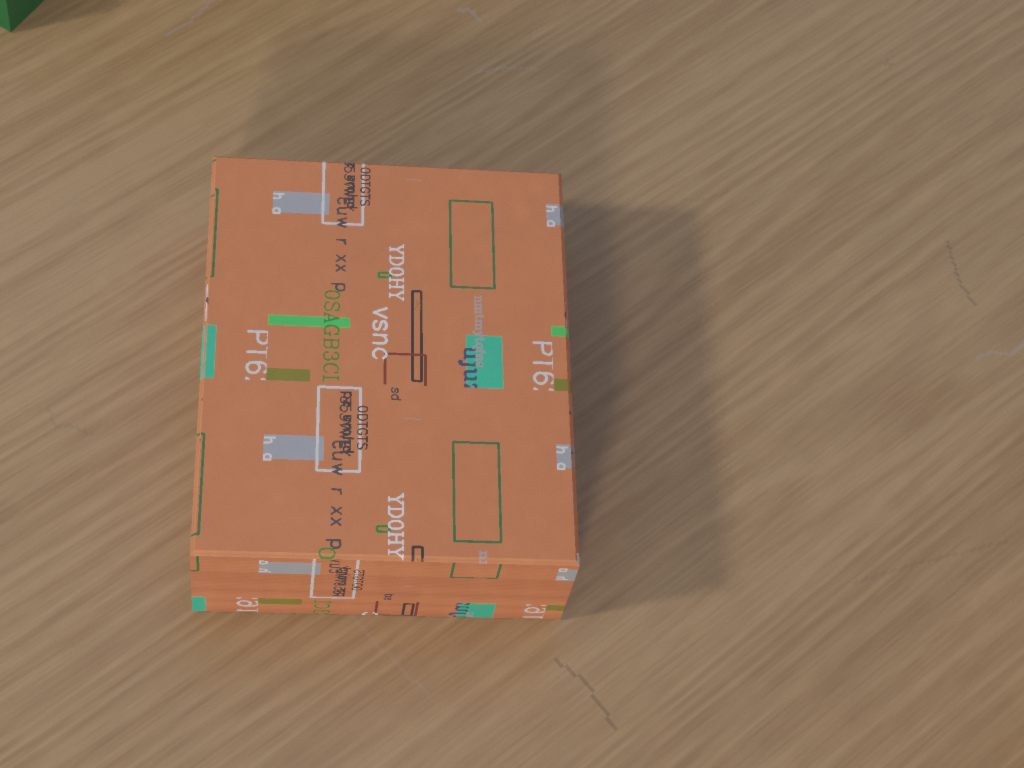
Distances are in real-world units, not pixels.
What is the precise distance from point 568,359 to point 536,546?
41mm

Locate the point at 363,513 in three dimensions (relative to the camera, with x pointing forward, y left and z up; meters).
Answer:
(0.364, 0.027, -0.023)

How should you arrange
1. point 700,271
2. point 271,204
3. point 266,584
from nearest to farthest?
point 266,584, point 271,204, point 700,271

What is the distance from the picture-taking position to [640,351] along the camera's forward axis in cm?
41.9

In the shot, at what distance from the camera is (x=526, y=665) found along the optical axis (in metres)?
0.382

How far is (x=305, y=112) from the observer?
1.439 feet

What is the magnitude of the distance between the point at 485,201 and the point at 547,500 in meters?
0.067

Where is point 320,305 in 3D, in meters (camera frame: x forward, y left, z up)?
(0.384, 0.037, 0.015)

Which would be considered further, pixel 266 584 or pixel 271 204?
pixel 271 204

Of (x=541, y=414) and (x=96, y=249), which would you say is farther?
(x=96, y=249)

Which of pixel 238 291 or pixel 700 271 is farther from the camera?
pixel 700 271

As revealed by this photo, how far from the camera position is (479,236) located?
396mm

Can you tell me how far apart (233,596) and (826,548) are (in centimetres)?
11.8

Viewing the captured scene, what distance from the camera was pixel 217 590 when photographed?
1.214 ft

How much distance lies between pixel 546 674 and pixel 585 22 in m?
0.160

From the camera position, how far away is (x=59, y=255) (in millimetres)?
413

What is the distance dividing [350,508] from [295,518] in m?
0.010

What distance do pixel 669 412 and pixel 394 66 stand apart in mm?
103

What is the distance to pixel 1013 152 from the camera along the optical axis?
1.500 ft

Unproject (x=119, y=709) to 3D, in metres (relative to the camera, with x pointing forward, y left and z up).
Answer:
(0.368, 0.072, -0.060)

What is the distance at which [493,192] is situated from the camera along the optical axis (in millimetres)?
402

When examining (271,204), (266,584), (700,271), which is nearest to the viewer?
(266,584)

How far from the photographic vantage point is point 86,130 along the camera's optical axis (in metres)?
0.429
